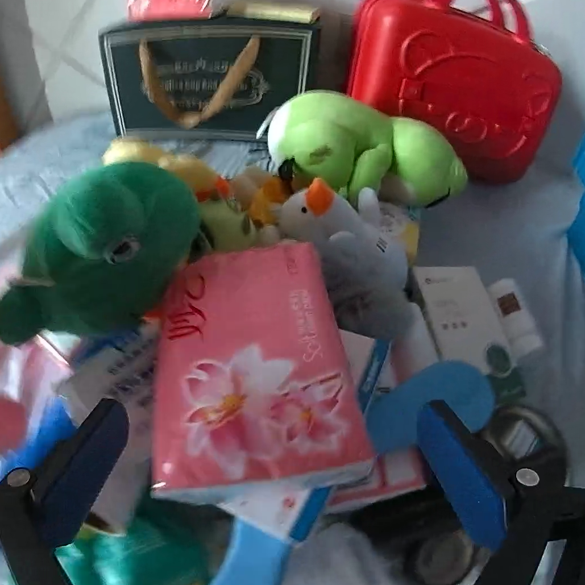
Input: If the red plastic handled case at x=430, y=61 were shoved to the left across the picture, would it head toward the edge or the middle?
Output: The middle
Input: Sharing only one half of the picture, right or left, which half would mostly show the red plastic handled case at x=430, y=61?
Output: Right
